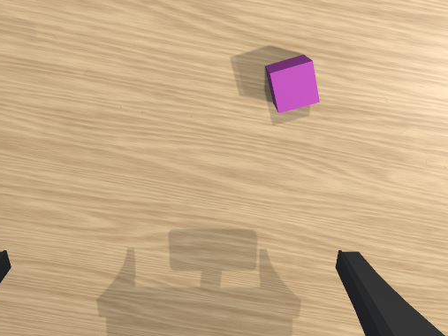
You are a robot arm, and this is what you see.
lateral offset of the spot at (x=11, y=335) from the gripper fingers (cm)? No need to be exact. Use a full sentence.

With respect to the gripper tips, the lateral displacement of the spot at (x=11, y=335) is 18 cm left.

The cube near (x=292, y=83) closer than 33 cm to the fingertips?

Yes.

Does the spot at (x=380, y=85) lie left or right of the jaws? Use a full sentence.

With respect to the fingers, the spot at (x=380, y=85) is located on the right.

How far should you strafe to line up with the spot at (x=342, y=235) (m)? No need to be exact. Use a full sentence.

Centering the tool tip on the spot at (x=342, y=235) calls for a sideways translation of 0.12 m right.

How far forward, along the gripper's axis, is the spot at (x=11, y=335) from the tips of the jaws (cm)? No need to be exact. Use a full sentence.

Only counting the approach direction, the spot at (x=11, y=335) is forward of the fingertip plane by 19 cm.

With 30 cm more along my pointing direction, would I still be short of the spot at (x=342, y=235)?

No.

